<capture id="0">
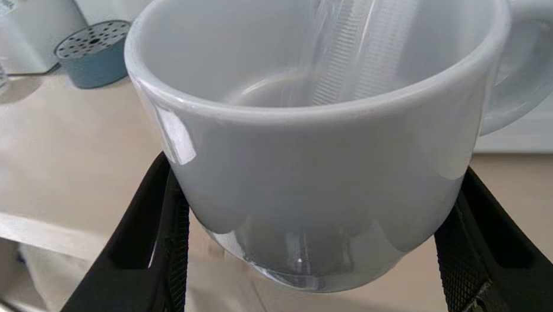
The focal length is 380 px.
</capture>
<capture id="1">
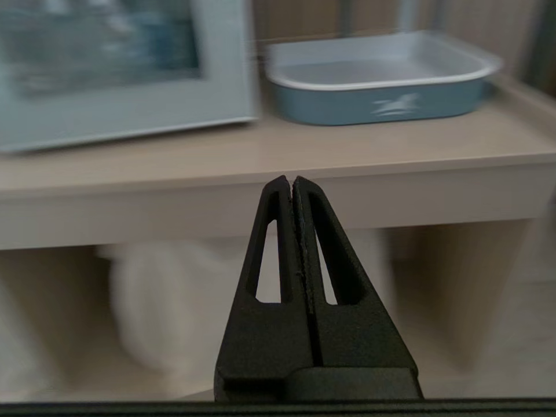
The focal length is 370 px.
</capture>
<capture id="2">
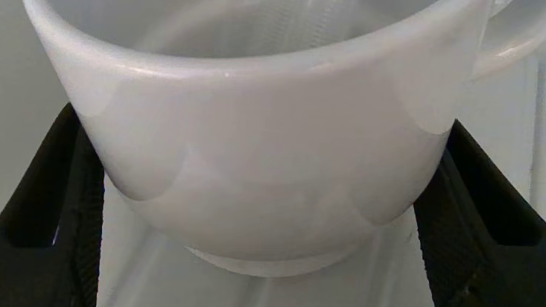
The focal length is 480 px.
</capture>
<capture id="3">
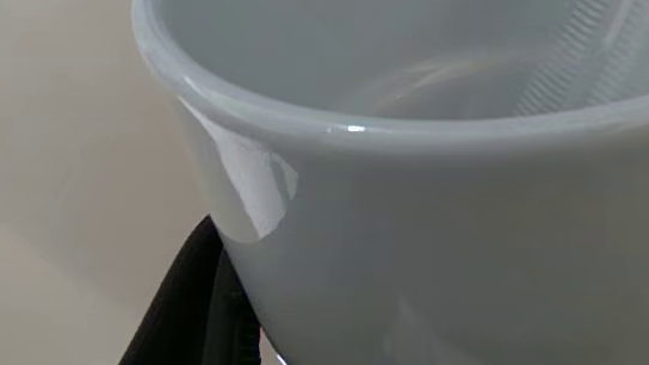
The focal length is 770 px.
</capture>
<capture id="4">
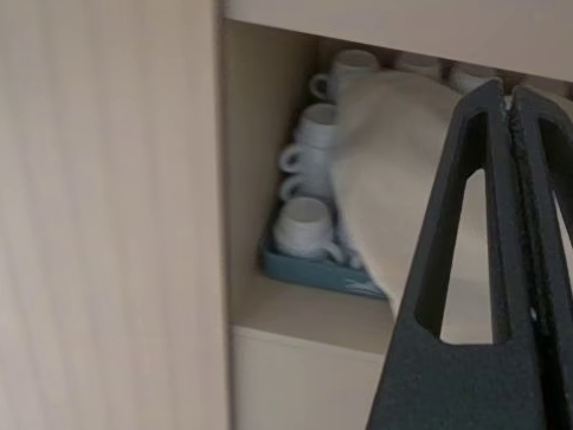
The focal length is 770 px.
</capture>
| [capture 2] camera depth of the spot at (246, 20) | 0.130 m. |
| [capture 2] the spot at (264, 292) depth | 0.134 m. |
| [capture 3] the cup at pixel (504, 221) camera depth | 0.061 m. |
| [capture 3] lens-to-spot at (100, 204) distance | 0.239 m. |
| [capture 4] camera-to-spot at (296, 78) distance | 0.969 m. |
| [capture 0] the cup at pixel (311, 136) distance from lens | 0.062 m. |
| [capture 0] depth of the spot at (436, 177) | 0.078 m. |
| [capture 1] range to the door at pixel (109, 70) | 0.491 m. |
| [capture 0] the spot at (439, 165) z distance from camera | 0.075 m. |
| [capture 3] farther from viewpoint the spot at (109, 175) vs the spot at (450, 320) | The spot at (109, 175). |
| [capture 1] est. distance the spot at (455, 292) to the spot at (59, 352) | 0.824 m. |
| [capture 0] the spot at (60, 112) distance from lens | 0.546 m. |
